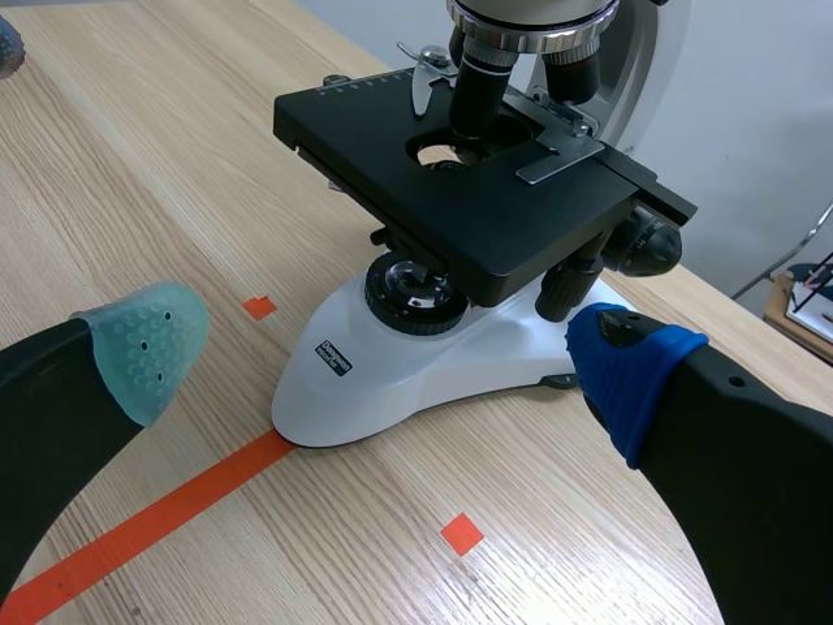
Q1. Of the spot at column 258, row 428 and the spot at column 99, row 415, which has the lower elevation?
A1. The spot at column 258, row 428.

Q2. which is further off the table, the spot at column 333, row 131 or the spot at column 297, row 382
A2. The spot at column 333, row 131.

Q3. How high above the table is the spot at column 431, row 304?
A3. 3.5 in.

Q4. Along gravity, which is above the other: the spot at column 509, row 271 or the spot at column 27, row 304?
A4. The spot at column 509, row 271.

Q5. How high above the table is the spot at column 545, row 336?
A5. 2.3 in.

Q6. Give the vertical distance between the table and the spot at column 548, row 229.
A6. 7.4 in.

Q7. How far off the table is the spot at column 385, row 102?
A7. 7.4 in.

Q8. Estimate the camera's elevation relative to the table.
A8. 12.0 in.

